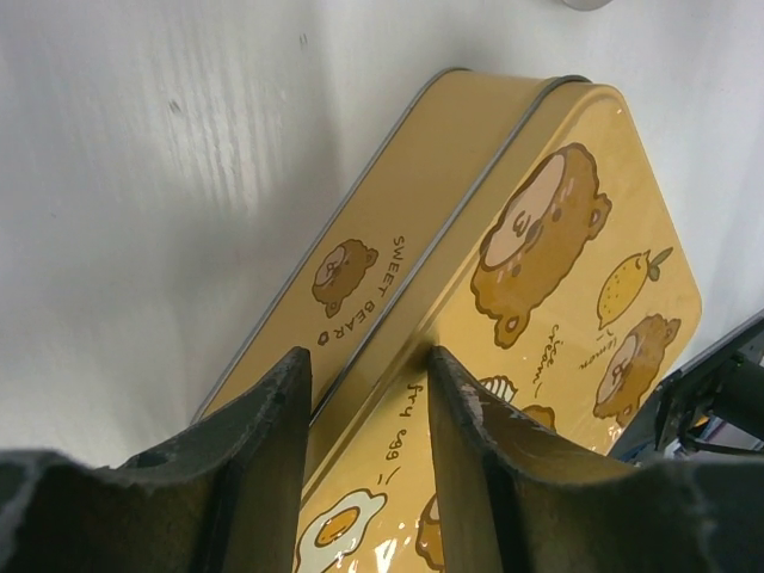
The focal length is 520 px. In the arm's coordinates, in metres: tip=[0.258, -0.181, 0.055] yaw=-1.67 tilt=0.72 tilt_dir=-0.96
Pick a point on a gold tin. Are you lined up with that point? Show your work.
Gold tin: at (498, 251)
Spot straight below the gripper: (367, 352)
Error right in the image: about 0.034 m
Error up in the image: about 0.029 m
Image right, in the arm's axes = (cos(yaw), sin(yaw)) = (cos(-1.67), sin(-1.67)) = (-0.099, -0.995)
Image up, in the arm's axes = (-sin(yaw), cos(yaw)) = (0.995, -0.099)
Move = error right * image right + error up * image up = 0.034 * (-0.099, -0.995) + 0.029 * (0.995, -0.099) = (0.025, -0.037) m
Goal = tip + move = (0.258, -0.181) + (0.025, -0.037) = (0.283, -0.218) m
Distance to move = sqrt(0.025^2 + (-0.037)^2) = 0.045 m
Lined up (within 0.02 m)? 0.045 >= 0.02, so no
